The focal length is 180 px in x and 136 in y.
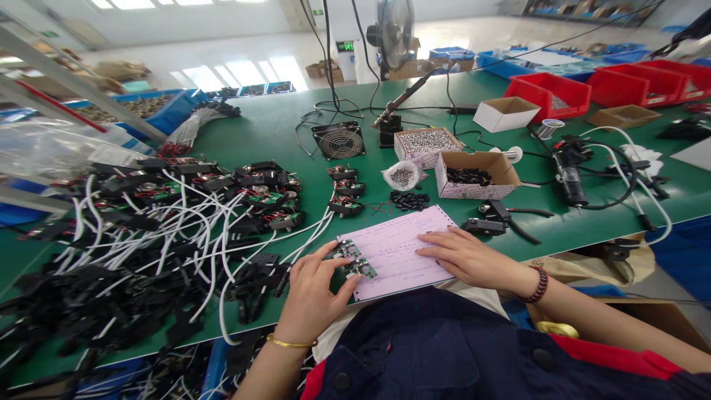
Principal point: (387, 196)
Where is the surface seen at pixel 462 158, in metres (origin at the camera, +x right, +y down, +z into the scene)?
(0.181, -0.122, 0.429)

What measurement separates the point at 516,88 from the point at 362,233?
81.8 cm

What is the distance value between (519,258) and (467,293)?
0.737 ft

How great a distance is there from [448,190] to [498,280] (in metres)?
0.217

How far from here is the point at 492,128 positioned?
57.6cm

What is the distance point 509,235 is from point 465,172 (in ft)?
0.718

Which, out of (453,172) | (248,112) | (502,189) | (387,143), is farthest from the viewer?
(248,112)

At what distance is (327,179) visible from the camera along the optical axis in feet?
1.589

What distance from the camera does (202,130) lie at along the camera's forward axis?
2.287 ft

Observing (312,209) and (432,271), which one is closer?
(432,271)

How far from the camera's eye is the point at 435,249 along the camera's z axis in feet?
1.008

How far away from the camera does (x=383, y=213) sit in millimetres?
405

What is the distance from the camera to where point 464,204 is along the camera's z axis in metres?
0.413

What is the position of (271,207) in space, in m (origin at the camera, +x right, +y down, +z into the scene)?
(-0.231, 0.027, 0.359)

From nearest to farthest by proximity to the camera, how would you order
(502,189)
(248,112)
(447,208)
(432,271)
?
1. (432,271)
2. (502,189)
3. (447,208)
4. (248,112)

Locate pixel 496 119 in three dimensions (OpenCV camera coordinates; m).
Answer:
(0.338, -0.317, 0.551)

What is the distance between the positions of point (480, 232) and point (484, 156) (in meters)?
0.239

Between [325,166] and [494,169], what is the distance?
45.0 centimetres

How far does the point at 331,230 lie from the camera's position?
0.378 meters

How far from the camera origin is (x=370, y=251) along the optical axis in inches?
13.67

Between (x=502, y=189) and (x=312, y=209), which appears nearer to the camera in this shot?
(x=502, y=189)

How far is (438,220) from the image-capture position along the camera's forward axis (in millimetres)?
388

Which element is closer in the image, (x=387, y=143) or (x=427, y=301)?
(x=427, y=301)
